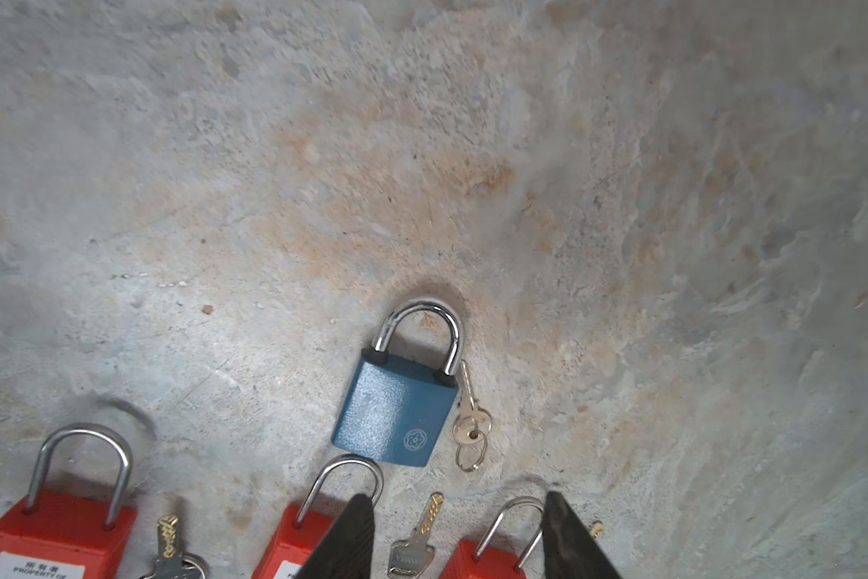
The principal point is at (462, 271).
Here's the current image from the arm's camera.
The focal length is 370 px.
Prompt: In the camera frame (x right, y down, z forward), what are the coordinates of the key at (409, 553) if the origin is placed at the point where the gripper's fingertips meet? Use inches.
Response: (-0.7, 2.9, 4.1)

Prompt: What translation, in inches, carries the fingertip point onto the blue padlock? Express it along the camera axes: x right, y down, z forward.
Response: (-0.7, -0.6, 2.3)

